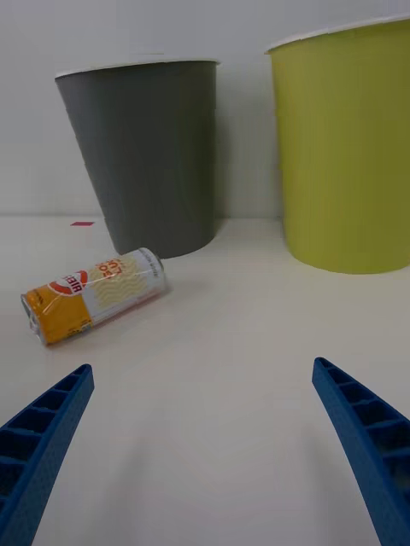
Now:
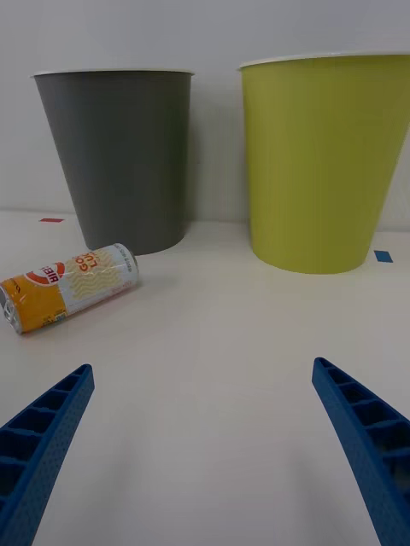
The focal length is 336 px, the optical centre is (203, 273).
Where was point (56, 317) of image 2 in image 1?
[82, 328]
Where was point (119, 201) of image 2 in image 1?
[145, 203]
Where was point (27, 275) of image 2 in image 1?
[50, 285]
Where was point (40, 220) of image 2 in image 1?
[72, 224]
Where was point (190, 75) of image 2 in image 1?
[215, 64]
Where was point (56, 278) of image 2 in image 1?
[80, 287]
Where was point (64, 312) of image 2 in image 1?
[89, 322]
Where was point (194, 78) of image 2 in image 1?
[220, 67]
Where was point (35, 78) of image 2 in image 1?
[57, 80]
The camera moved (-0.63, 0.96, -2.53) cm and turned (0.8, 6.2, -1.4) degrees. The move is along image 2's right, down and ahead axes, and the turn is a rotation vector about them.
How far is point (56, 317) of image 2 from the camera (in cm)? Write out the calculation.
In image 1: (82, 328)
Lens distortion: small
With the camera's turn undone = (82, 328) rotated by (-0.8, -6.2, 1.4) degrees = (37, 332)
Disparity in x = 37 - 56 = -19 px
Pixels from centre = 37 - 203 = -166 px
Depth = (focal length * move right - pixels from centre * move ahead) / disparity = (336 * (-0.63) - (-166) * (-2.53)) / (-19) = (-211.68 - 419.98) / (-19) = -631.66 / (-19) = 33.2 cm
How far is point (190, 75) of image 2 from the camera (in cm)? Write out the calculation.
In image 1: (215, 64)
Lens distortion: small
With the camera's turn undone = (215, 64) rotated by (-0.8, -6.2, 1.4) degrees = (184, 70)
Disparity in x = 184 - 190 = -6 px, too small to triangulate
Depth by eye ≈ 41.7 cm
